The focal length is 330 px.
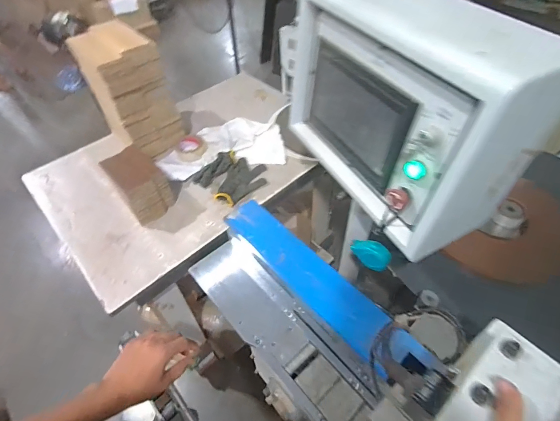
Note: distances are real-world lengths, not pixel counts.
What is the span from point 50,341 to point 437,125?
6.928 ft

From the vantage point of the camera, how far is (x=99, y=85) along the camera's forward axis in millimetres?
1001

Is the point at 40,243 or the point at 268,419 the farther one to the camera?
the point at 40,243

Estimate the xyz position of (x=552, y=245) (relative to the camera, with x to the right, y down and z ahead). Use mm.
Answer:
(672, 85, 816)

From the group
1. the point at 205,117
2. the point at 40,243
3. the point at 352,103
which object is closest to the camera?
the point at 352,103

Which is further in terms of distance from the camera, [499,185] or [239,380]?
[239,380]

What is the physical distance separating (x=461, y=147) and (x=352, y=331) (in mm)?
449

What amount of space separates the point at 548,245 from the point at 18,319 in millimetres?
2427

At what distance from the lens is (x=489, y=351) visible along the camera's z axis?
0.414 metres

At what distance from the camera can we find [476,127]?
1.294ft

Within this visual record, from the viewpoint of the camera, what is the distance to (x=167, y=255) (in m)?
0.976

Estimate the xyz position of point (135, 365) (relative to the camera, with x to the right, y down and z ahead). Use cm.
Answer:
(-22.7, 24.2, 54.4)

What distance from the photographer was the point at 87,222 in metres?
1.062

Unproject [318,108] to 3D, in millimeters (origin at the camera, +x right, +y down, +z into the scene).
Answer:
(87, -228, 731)

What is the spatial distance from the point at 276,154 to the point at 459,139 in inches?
31.96

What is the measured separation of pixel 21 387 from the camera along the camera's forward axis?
1703 millimetres

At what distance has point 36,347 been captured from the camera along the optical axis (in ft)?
5.925

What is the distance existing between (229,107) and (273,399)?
1179mm

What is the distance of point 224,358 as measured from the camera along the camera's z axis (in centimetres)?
157.2

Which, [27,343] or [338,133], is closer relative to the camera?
[338,133]

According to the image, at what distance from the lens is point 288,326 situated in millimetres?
790

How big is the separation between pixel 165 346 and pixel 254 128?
880mm

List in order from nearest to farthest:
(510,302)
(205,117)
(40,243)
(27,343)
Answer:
(510,302)
(205,117)
(27,343)
(40,243)
